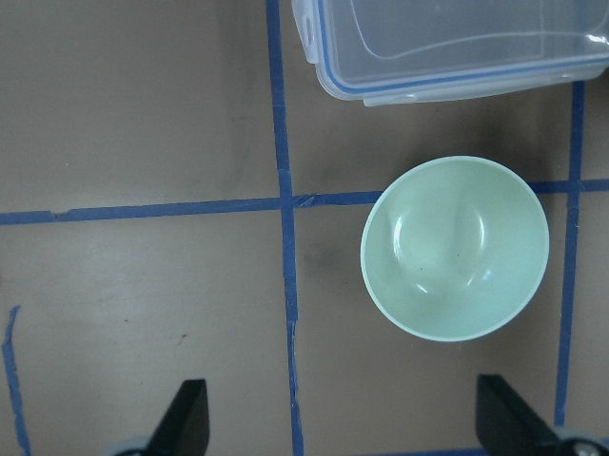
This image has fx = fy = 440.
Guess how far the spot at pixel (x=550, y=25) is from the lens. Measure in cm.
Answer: Roughly 33.9 cm.
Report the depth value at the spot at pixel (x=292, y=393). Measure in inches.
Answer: Close to 15.6 in.
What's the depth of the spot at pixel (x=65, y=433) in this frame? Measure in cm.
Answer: I'd estimate 39.8 cm.
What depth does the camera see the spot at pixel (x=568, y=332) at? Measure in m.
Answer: The camera is 0.392 m from the spot at pixel (x=568, y=332).
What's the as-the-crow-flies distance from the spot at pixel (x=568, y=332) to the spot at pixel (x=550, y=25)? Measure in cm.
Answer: ~26.0 cm
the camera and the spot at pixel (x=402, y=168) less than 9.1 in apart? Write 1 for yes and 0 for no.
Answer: 0
